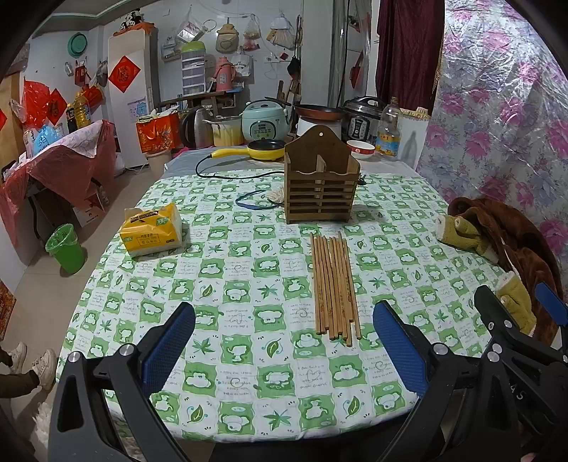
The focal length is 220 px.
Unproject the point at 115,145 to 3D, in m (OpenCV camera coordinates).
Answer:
(-1.531, -0.866, 1.377)

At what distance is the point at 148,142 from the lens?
158.2cm

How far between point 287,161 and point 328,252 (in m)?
0.19

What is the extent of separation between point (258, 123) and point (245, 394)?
3.121 feet

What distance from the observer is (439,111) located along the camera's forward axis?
0.57 m

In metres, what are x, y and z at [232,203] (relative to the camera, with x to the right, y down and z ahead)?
(-0.127, -0.093, 0.511)

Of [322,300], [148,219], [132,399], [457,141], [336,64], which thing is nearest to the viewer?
[132,399]

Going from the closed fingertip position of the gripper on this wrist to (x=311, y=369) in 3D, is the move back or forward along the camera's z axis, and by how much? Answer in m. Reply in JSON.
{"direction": "forward", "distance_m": 0.111}

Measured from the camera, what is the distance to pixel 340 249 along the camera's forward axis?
40.7 centimetres

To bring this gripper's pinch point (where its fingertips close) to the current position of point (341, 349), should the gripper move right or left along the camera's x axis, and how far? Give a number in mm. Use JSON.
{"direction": "right", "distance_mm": 76}

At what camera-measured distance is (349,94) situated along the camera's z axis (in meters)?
2.04

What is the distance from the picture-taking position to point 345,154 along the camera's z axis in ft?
1.41

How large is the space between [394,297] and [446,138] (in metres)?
0.70

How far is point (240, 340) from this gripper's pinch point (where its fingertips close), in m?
0.18

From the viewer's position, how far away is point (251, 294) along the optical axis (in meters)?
0.33

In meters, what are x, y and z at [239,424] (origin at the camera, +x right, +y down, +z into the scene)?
(-0.053, 0.208, 0.181)

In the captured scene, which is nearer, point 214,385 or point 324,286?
point 214,385

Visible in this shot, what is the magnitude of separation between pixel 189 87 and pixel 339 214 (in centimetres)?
210.8

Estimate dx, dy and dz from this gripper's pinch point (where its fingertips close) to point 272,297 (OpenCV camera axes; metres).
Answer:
(-0.019, 0.050, 0.195)

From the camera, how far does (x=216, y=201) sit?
52.0 centimetres

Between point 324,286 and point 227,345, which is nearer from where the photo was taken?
point 227,345

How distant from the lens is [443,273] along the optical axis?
0.36 meters

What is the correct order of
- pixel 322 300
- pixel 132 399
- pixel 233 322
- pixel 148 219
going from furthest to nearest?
pixel 148 219
pixel 322 300
pixel 233 322
pixel 132 399

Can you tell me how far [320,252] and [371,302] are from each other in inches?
5.18

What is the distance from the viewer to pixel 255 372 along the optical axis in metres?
0.23

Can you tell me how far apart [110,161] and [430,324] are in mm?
2279

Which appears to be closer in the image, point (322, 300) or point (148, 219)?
point (322, 300)
